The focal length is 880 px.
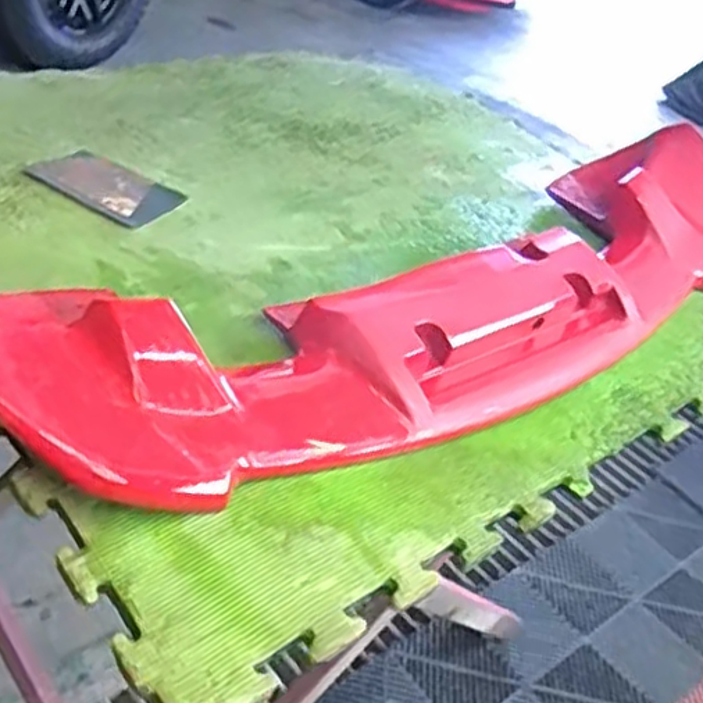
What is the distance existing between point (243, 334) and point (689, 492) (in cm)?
173.4

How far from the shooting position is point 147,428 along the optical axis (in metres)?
0.642

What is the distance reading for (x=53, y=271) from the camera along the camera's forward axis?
799 millimetres

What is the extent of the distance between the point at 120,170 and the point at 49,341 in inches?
15.39

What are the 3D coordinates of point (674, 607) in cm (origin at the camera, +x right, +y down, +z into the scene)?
(67.7, 53.6, 194.4)

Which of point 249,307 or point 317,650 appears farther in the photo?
point 249,307

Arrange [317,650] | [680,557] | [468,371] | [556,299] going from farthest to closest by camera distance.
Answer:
1. [680,557]
2. [556,299]
3. [468,371]
4. [317,650]

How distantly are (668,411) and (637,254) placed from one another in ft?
0.748

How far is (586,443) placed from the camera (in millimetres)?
865

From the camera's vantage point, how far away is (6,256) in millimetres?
792

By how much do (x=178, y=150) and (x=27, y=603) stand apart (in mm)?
916

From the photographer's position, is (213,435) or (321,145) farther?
(321,145)

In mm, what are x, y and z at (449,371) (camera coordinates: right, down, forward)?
(92, 18, 841)

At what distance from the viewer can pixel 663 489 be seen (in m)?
2.213

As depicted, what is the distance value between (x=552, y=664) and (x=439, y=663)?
226 millimetres

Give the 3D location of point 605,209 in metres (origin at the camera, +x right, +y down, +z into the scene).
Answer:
(0.334, -0.189, 1.173)

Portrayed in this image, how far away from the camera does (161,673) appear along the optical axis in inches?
22.37

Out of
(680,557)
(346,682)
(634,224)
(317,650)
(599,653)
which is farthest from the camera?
(680,557)

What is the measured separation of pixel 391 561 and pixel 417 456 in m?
0.117

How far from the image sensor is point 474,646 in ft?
5.703

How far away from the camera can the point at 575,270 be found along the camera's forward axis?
98.2 cm

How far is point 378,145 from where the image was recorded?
1233 millimetres
